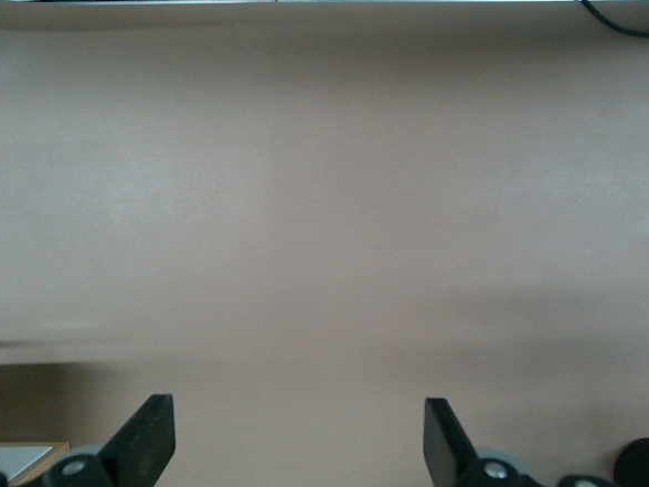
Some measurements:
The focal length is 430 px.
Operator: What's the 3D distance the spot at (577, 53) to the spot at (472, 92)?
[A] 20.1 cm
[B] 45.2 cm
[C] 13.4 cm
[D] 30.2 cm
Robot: [C]
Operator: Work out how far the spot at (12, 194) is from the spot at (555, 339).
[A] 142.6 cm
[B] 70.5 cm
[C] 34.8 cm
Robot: [B]
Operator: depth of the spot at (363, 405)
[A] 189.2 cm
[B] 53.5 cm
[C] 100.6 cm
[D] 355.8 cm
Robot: [B]
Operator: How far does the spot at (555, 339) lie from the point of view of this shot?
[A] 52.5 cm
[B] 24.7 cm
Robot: [A]
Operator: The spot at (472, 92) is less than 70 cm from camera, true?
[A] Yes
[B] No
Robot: [A]
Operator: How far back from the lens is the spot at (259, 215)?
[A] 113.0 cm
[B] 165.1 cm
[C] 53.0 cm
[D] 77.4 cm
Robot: [C]
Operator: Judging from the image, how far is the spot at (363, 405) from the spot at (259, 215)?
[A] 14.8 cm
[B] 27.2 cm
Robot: [B]
